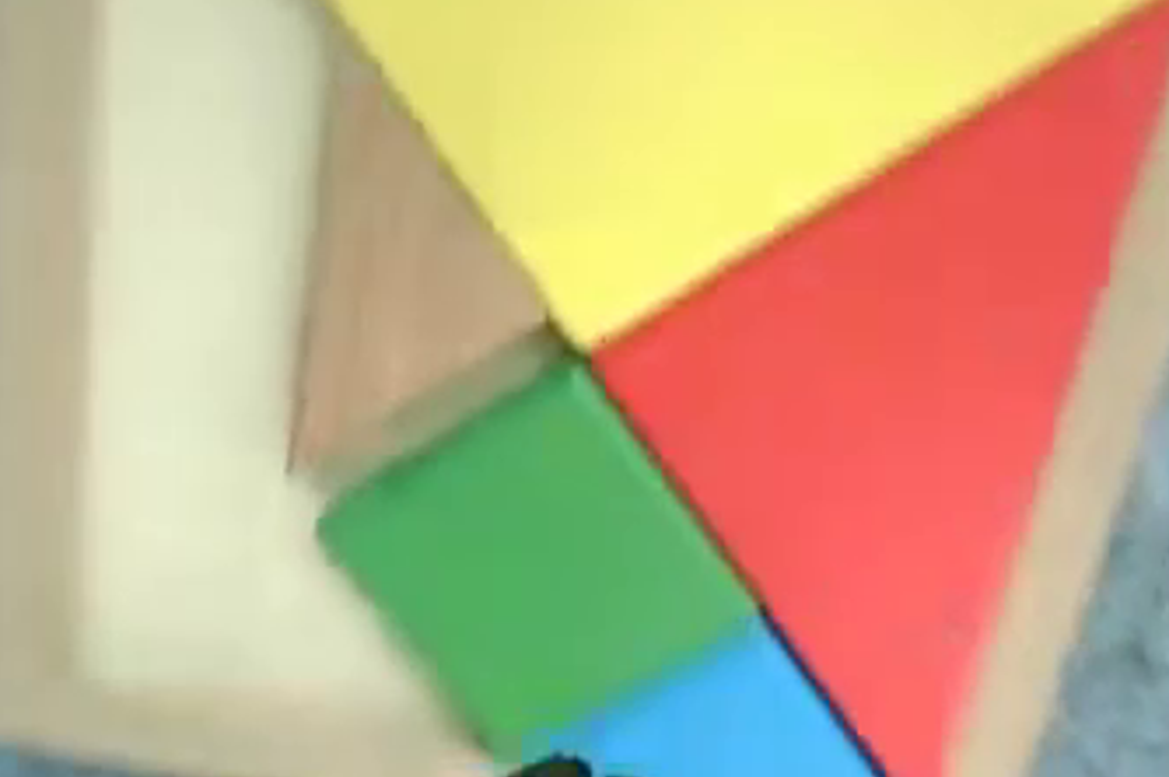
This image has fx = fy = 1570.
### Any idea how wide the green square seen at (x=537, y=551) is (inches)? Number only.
1.4

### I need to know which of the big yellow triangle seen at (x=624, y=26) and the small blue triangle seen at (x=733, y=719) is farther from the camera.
small blue triangle

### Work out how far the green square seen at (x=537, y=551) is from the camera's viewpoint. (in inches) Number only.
6.6

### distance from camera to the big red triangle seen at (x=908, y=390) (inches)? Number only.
6.3

